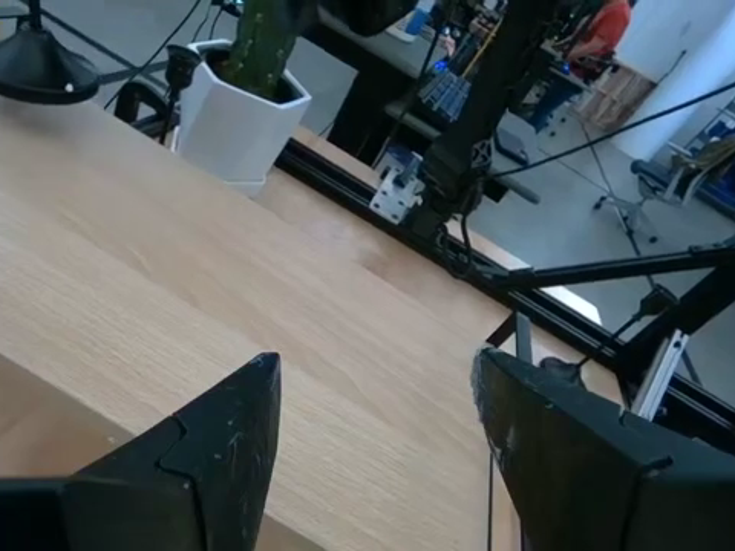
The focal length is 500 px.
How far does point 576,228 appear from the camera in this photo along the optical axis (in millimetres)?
3907

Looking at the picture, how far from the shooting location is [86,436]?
1.027ft

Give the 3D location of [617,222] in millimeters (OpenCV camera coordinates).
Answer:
(2182, -463, 4513)

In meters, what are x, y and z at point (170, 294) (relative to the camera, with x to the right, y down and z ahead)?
(-0.100, 0.010, 0.244)

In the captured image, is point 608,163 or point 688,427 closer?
point 688,427

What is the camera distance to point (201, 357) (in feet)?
0.743

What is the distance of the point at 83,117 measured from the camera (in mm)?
318

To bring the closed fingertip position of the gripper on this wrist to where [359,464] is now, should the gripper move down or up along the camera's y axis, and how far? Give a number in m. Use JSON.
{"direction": "down", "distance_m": 0.067}

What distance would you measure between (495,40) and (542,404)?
58.9cm

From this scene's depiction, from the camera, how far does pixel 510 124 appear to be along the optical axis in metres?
1.285

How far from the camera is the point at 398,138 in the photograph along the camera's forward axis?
3.308ft

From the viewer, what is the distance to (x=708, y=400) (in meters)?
0.792

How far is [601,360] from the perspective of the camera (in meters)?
0.760

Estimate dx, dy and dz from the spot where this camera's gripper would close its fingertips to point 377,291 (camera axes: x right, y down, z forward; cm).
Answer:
(0.5, -0.9, 22.9)

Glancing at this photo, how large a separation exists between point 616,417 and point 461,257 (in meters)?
0.683

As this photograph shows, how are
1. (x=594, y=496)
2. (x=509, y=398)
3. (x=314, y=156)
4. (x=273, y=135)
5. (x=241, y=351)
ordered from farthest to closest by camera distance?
(x=314, y=156)
(x=273, y=135)
(x=241, y=351)
(x=509, y=398)
(x=594, y=496)

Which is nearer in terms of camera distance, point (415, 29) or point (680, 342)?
point (680, 342)

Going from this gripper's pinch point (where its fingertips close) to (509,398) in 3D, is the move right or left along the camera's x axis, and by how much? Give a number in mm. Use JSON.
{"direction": "right", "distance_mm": 24}

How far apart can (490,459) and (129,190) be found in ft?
0.849

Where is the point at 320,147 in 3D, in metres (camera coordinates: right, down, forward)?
(-0.079, -0.212, 0.821)

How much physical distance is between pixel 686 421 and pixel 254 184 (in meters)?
0.714

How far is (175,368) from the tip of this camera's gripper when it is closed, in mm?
138

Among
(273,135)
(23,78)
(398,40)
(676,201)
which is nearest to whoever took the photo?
(23,78)

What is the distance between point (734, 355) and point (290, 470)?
13.946 feet

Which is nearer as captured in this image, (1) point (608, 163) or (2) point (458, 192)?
(2) point (458, 192)

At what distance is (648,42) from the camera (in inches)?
192.70

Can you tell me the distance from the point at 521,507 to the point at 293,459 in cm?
14.2
